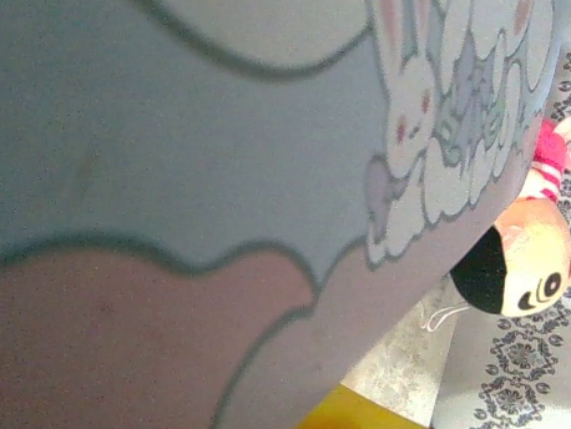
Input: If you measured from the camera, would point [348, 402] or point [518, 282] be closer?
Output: point [348, 402]
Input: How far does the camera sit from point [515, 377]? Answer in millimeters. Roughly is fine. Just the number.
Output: 628
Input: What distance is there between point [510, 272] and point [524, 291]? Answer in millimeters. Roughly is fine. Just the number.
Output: 20
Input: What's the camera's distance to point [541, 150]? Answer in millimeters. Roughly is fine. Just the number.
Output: 427
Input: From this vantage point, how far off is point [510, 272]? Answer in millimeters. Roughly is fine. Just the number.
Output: 402
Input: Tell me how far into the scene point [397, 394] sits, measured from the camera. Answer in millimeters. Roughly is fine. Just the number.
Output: 415
